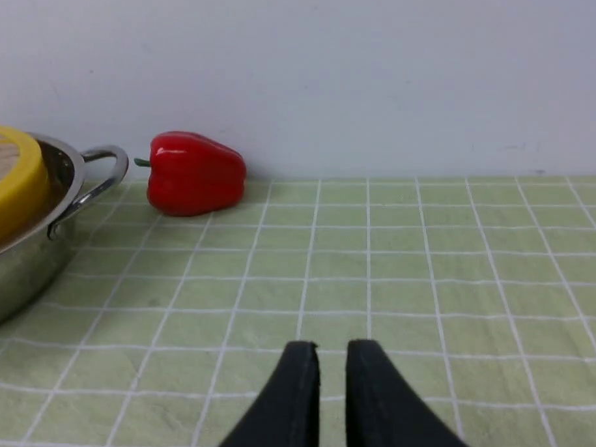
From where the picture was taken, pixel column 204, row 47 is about 51.4 cm away.
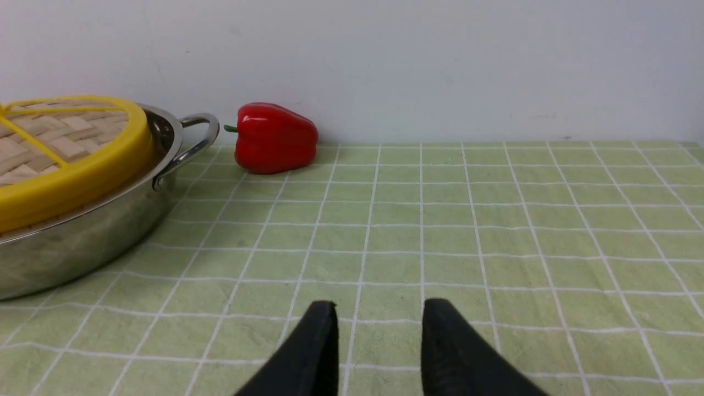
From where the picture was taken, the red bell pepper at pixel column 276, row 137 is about 48.9 cm away.
